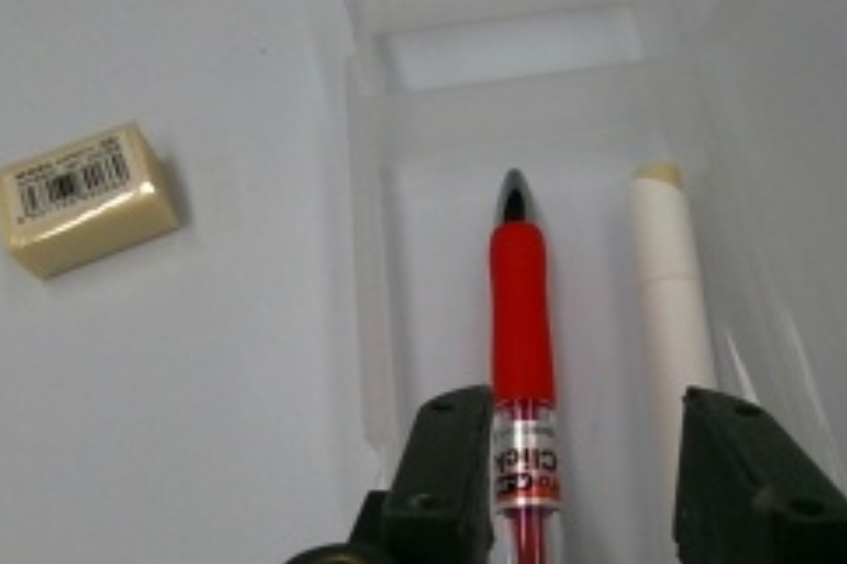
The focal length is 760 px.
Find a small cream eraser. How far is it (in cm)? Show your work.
Pixel: (89, 190)
Edge pixels: (2, 232), (162, 170)
Span in the image = √((162 - 2)² + (232 - 170)²) = 172 px
True span ≈ 3.4 cm
Distance = focal length · true span / span in the image = 760 · 3.4 / 172 = 15.0 cm
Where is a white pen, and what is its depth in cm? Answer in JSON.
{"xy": [670, 303], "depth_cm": 14.7}
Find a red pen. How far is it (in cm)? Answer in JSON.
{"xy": [523, 303], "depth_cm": 14.5}
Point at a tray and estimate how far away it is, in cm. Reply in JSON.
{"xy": [505, 54], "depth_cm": 18.6}
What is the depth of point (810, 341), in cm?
15.2
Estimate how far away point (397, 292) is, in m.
0.16
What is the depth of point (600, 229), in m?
0.16
